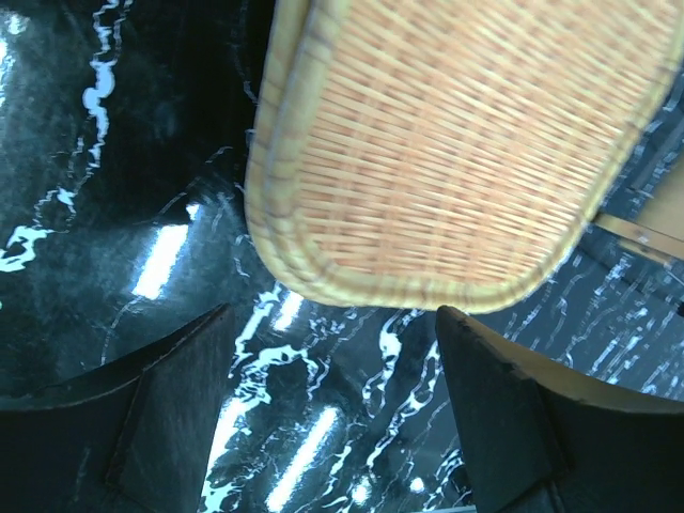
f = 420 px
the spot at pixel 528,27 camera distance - 182 mm
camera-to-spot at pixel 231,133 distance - 170 mm
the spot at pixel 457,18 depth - 165 mm
